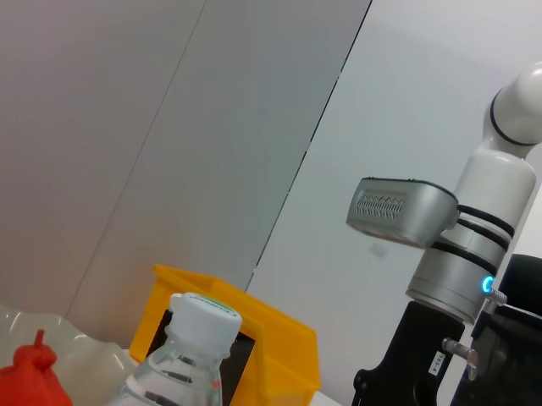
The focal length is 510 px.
How far away does the point at (453, 385) sit from the point where this was shot?
Depth: 0.848 m.
Find the depth of the point at (195, 266).
Maybe 0.807 m.
Where along the depth axis is the point at (201, 255), counting from the camera?
Roughly 0.810 m.
What is the depth value of the bottle cap at (203, 316)?
About 0.229 m.
Of the point at (506, 82) and the point at (240, 74), is the latter farther from the camera? Yes or no?
No.
